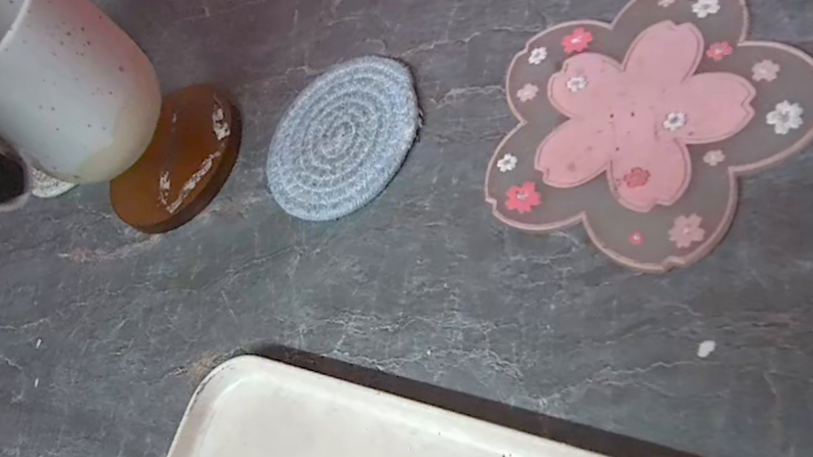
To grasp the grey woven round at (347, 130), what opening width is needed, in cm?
11 cm.
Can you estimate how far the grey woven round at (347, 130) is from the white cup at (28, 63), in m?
0.17 m.
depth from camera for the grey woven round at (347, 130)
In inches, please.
16 in.
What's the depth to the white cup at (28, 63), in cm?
33 cm.
